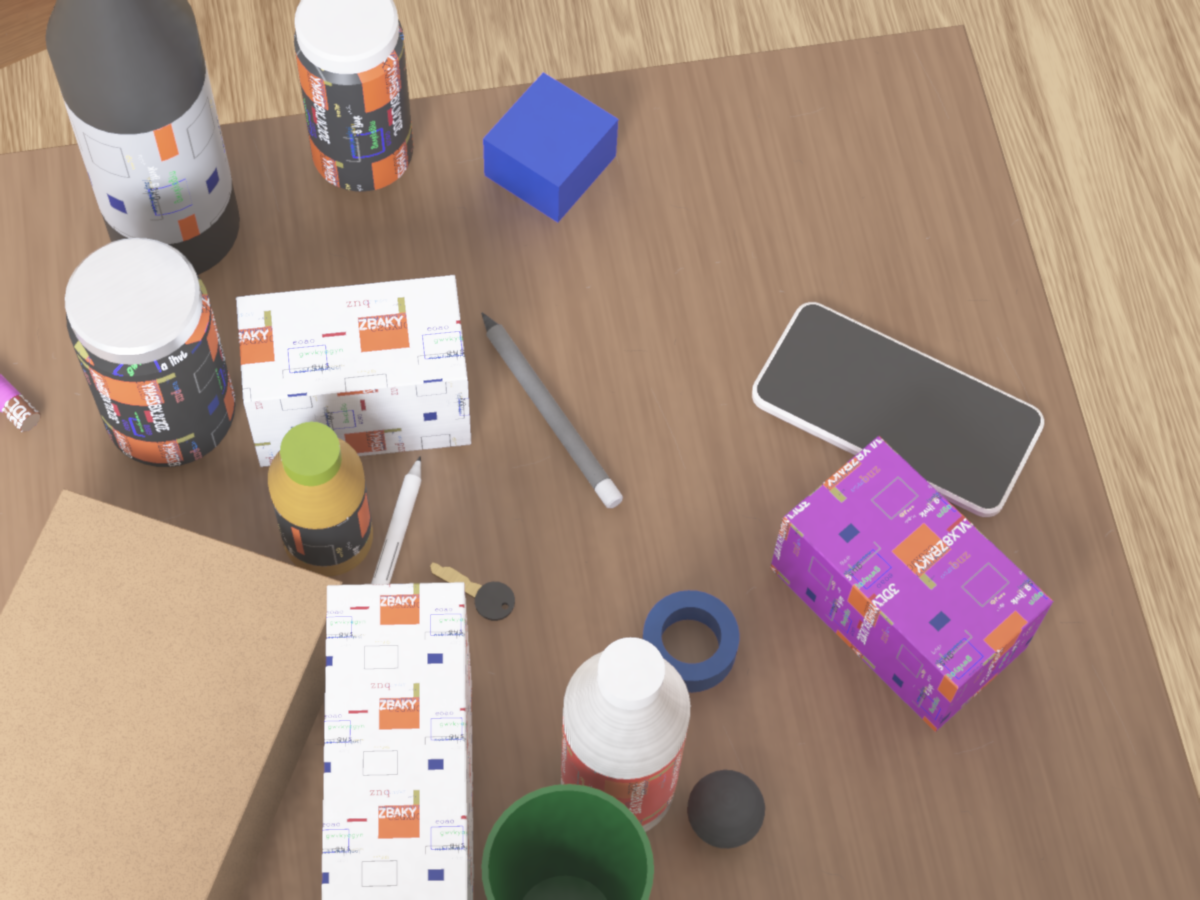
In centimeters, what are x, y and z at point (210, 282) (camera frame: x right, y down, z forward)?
(-22.4, -9.6, 128.1)

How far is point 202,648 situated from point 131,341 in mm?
157

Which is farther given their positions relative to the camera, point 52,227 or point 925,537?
point 52,227

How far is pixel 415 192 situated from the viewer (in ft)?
4.300

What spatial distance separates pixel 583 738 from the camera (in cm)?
103.8

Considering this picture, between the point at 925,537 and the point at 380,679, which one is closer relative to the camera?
the point at 380,679

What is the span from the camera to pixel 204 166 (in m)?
1.203

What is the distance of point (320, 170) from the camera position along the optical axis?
130.3 cm

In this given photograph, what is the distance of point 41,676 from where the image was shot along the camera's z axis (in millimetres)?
1100

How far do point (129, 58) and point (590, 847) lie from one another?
0.451 metres

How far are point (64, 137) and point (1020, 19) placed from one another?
1070 mm

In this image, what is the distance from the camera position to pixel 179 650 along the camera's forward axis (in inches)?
43.61

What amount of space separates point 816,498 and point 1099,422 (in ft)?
3.975

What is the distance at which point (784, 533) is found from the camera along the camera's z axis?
116.4 cm

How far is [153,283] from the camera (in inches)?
44.30

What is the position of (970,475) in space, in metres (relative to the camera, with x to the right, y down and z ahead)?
(0.205, 0.014, 1.232)
